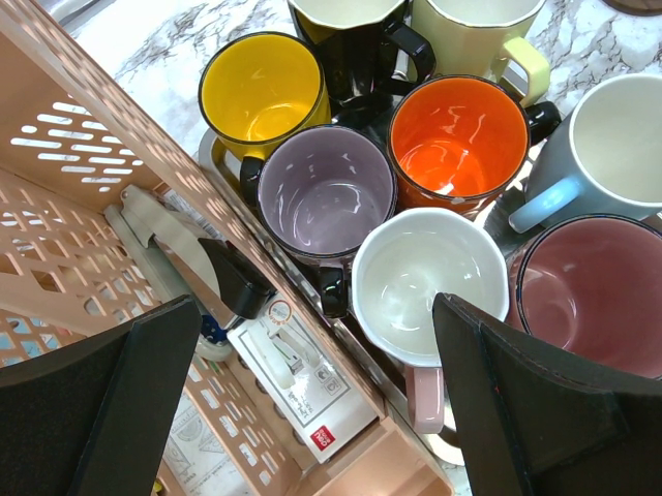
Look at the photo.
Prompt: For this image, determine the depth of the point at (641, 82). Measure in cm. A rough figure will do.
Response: 23 cm

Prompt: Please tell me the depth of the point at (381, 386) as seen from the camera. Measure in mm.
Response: 300 mm

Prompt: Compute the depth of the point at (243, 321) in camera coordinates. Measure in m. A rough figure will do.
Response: 0.29 m

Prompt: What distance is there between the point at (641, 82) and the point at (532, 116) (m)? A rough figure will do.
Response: 0.06 m

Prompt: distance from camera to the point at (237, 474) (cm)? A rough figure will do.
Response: 29 cm

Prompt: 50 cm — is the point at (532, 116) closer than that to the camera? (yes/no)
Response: Yes

